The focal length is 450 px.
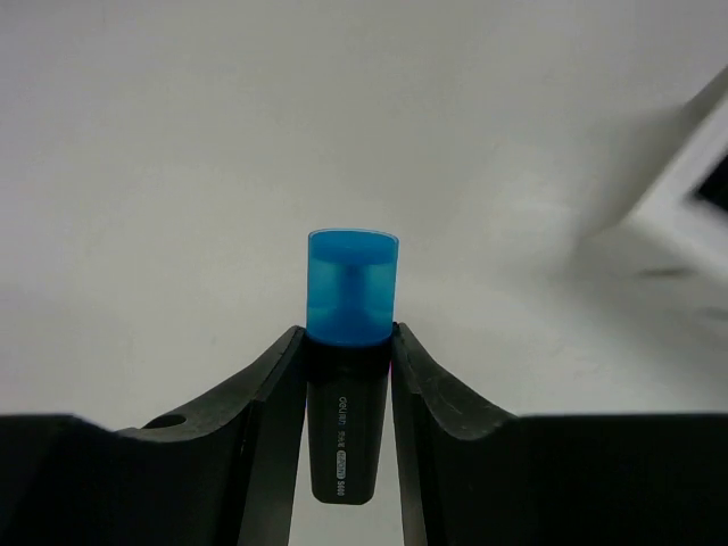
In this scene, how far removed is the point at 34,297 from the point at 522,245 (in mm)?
442

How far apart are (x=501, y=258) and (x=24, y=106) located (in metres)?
0.467

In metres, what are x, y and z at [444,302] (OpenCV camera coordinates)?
(0.053, 0.018, 0.308)

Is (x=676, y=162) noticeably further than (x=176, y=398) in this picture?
No

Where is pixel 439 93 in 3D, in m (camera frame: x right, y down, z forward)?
(0.051, -0.126, 0.309)

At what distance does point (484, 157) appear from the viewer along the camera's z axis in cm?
30.0

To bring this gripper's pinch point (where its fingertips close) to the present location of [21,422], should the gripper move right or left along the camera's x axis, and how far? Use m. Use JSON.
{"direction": "left", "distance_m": 0.021}

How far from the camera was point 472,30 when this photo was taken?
0.302 metres

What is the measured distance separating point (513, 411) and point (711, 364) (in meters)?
0.117

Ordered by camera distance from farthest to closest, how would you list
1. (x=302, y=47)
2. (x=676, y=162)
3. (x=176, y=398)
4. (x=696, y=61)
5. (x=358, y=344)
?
1. (x=176, y=398)
2. (x=302, y=47)
3. (x=696, y=61)
4. (x=676, y=162)
5. (x=358, y=344)

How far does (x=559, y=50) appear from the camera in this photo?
286mm

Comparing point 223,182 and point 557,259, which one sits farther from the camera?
point 223,182

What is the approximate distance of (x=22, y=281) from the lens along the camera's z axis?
431mm

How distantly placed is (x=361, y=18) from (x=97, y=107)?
0.254m

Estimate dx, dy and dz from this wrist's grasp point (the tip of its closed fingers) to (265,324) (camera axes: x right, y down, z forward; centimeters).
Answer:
(-7.3, 1.8, 20.1)

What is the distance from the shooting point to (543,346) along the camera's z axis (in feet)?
0.948

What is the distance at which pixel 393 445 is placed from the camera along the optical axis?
1.047 feet

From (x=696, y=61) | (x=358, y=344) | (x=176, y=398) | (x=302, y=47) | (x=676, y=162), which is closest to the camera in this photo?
(x=358, y=344)

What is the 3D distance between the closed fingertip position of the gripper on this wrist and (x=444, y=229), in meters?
0.177

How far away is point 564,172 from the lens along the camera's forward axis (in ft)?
0.935

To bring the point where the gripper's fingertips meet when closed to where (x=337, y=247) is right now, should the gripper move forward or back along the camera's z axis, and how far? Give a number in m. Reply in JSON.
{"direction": "back", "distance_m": 0.021}

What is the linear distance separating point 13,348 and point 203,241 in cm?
24.3

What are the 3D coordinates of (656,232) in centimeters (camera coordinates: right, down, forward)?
(10.3, -1.5, 15.8)

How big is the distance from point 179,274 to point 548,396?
0.977ft

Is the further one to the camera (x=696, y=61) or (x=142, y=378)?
(x=142, y=378)

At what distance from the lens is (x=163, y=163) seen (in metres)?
0.380

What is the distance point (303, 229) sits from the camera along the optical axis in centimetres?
34.0
